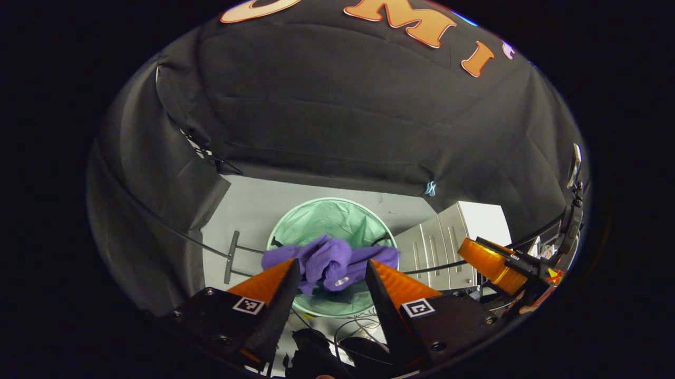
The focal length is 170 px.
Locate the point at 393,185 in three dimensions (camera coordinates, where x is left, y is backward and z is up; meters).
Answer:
(-0.420, -1.203, 0.057)

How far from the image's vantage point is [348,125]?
26.12 inches

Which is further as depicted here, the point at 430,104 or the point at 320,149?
the point at 320,149

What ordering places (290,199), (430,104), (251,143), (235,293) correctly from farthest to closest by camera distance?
(290,199), (251,143), (430,104), (235,293)

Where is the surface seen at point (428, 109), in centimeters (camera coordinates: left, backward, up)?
(-41.1, -58.9, 41.7)

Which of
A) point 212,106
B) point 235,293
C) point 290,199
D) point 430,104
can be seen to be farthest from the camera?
point 290,199

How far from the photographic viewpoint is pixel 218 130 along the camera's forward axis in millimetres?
588

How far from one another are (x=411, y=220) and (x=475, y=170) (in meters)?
0.746

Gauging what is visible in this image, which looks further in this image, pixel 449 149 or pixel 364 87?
pixel 449 149

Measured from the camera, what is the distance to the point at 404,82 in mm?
467

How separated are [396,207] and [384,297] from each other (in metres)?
1.307

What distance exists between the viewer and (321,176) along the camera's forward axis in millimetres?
1001

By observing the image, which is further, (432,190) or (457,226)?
(432,190)

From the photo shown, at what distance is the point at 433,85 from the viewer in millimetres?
465

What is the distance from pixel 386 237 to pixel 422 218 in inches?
38.07

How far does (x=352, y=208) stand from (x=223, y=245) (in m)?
0.746

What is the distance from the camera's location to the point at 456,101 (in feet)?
1.711

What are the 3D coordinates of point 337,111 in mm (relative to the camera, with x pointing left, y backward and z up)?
(-3, -595, 357)

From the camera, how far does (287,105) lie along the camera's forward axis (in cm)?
54.6

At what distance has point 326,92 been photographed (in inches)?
20.08

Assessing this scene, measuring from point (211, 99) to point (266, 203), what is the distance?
0.728m

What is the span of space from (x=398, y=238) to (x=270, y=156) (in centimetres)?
91.6

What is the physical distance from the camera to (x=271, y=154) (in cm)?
81.0
